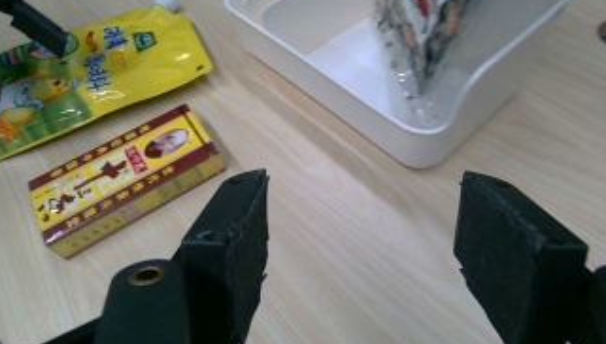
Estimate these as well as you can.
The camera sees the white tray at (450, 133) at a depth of 24 cm.
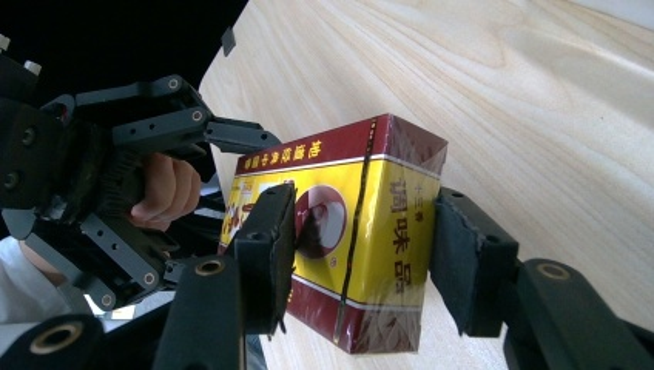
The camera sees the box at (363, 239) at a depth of 8 cm.
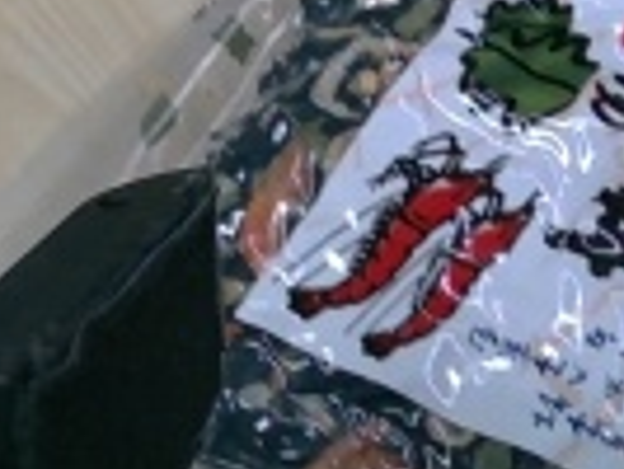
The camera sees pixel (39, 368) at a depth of 7 cm.
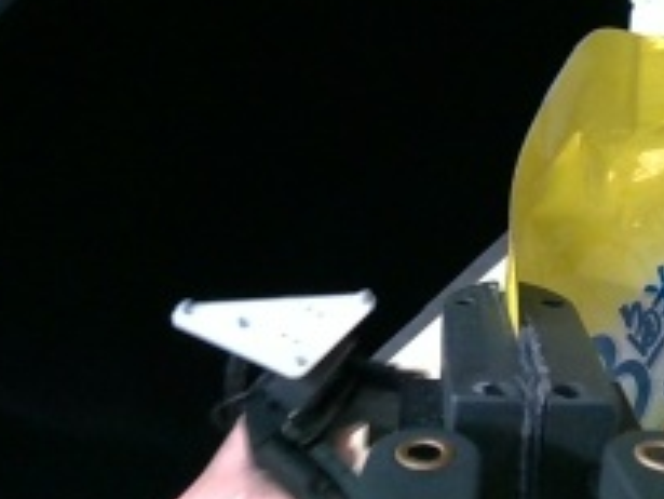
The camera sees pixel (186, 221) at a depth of 109 cm.
